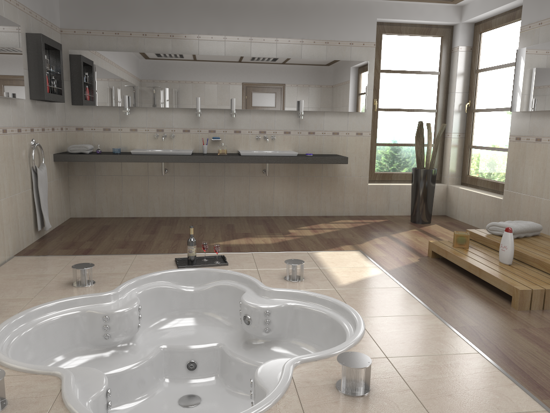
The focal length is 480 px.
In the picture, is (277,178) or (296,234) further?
(277,178)

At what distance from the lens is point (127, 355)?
313 centimetres

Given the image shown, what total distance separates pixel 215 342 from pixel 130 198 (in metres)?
2.87

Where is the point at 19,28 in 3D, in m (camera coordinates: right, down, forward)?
(-2.11, -1.47, 3.93)

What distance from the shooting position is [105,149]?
556 cm

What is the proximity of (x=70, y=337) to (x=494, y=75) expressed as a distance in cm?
513

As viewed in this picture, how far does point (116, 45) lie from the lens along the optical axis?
17.7ft

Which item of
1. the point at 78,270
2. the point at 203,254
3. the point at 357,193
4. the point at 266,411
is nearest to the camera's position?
the point at 266,411

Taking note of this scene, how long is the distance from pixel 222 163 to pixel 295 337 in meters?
3.02

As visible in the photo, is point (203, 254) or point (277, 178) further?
point (277, 178)

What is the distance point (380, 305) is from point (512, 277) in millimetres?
955

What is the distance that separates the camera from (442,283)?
3.52m

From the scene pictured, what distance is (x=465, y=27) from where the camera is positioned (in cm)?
589

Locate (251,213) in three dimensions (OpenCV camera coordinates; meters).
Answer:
(-0.29, 0.09, 5.93)

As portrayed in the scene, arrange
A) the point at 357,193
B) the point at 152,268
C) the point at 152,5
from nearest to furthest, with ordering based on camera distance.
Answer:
1. the point at 152,268
2. the point at 152,5
3. the point at 357,193

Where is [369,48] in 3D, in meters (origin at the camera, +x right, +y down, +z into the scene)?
(1.14, -1.92, 5.77)

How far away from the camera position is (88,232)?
4902 mm

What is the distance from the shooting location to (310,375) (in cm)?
219

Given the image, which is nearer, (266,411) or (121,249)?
(266,411)

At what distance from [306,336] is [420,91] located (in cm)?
413

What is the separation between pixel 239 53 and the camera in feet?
18.3

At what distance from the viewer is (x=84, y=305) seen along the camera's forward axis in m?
3.06

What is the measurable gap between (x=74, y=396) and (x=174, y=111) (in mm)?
4121
